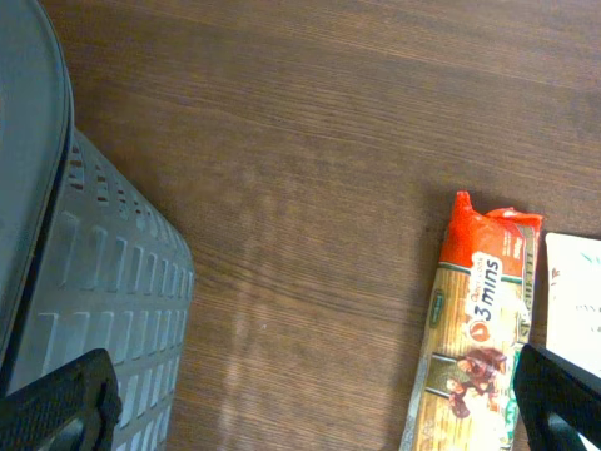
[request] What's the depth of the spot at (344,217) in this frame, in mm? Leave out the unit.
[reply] 391
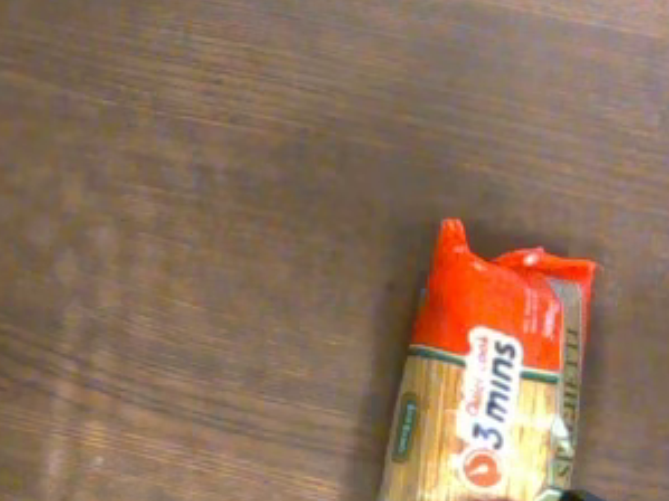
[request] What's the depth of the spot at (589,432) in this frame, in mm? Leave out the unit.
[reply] 394
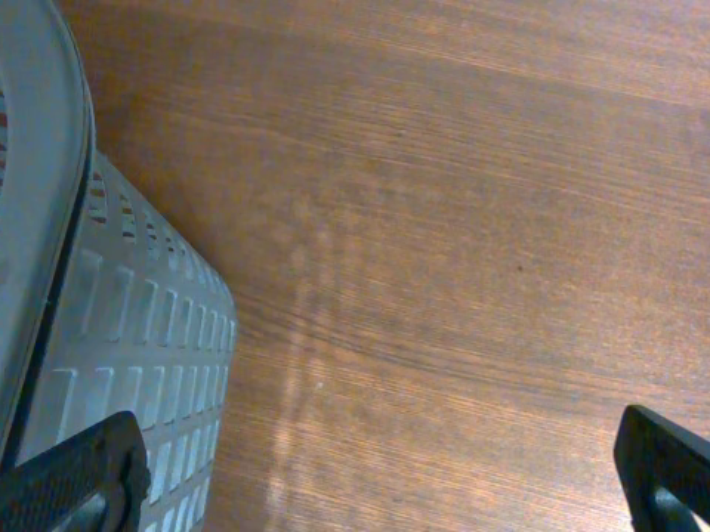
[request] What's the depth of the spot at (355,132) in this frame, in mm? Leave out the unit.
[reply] 421
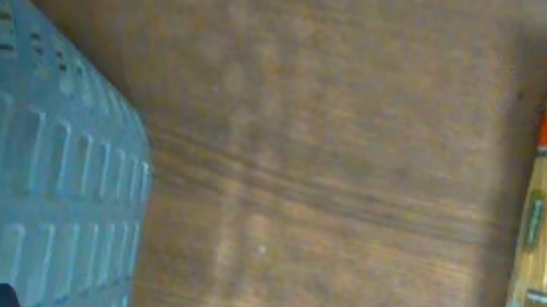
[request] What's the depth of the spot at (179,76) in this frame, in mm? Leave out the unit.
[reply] 405
